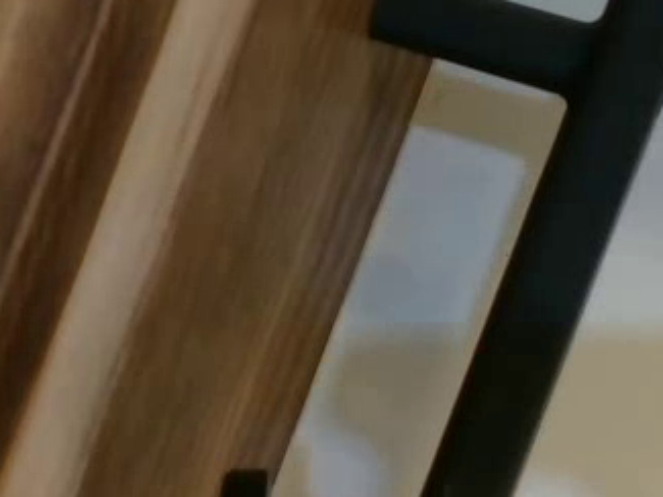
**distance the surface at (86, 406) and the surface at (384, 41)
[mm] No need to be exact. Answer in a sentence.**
A straight line from the surface at (86, 406) to the surface at (384, 41) would be 97 mm long.

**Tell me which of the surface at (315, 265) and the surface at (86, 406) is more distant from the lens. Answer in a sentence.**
Comparing the surface at (315, 265) with the surface at (86, 406), the object at greater depth is the surface at (315, 265).

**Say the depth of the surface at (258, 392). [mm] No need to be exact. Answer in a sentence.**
In camera coordinates, the surface at (258, 392) has a depth of 251 mm.

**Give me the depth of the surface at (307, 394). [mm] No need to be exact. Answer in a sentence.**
Relative to the camera, the surface at (307, 394) sits at a depth of 290 mm.

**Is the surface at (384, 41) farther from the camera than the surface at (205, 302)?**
Yes.

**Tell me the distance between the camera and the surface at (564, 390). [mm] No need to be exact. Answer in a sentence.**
The surface at (564, 390) appears at a camera distance of 281 mm.

